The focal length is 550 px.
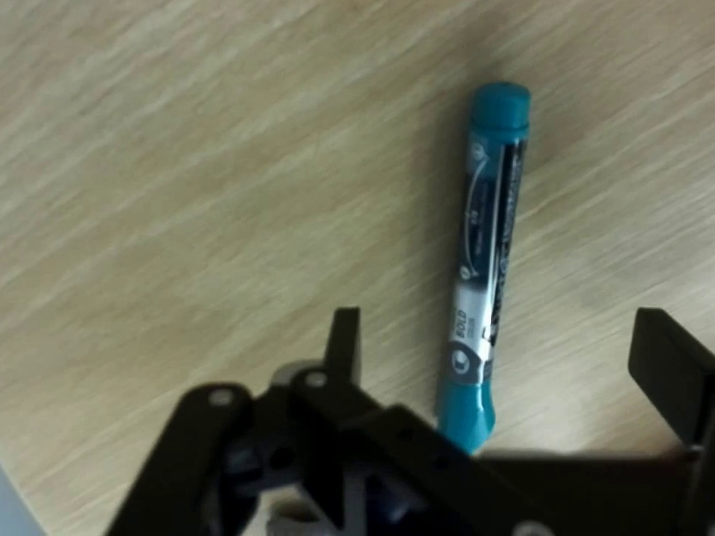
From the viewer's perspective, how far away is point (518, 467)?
9.1cm

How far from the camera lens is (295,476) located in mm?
118

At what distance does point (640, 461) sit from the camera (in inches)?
3.62

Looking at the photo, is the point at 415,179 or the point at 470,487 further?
the point at 415,179

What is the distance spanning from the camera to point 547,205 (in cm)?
16.7

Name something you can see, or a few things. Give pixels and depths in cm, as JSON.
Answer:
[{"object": "marker", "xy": [483, 261], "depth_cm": 15.9}]

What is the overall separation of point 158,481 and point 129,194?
96 mm

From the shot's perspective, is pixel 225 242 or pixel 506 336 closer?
pixel 225 242

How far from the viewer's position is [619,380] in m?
0.209

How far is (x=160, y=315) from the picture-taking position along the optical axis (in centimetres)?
18.5

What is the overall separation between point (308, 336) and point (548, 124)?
10.4 cm

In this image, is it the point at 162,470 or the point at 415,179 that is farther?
the point at 415,179

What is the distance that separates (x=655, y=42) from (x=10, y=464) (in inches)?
10.28

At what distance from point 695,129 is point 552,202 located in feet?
0.147

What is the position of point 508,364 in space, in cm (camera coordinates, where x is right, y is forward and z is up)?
(5.7, 20.4, -3.7)

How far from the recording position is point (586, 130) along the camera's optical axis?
0.153 m

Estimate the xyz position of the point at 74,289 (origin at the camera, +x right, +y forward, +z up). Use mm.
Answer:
(-88, 177, -7)

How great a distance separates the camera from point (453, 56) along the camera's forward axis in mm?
142
